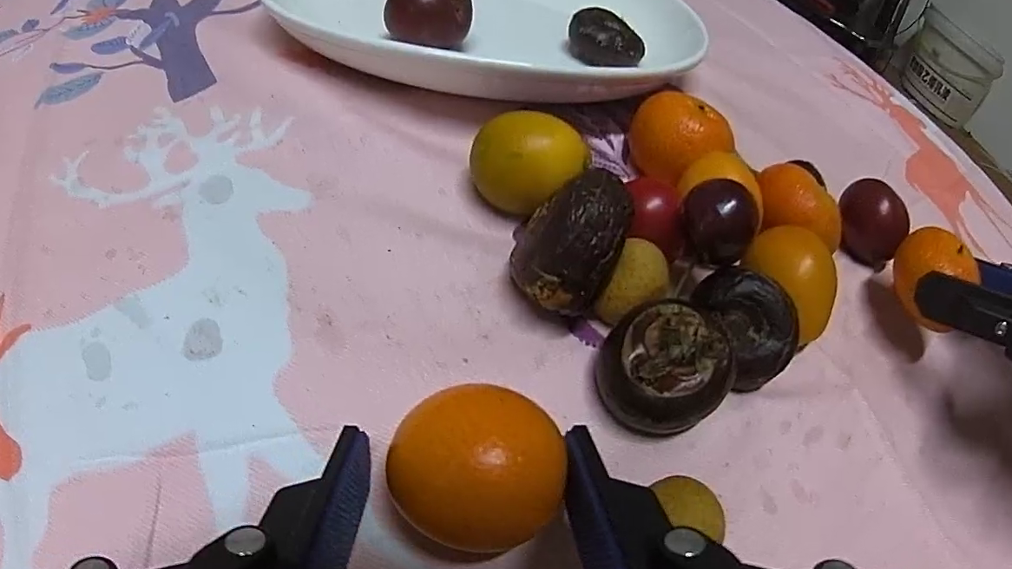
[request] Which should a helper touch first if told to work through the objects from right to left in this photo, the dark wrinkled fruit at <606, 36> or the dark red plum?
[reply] the dark wrinkled fruit
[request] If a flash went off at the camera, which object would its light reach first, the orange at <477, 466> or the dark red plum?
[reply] the orange
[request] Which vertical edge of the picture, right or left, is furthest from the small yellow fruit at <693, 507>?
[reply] left
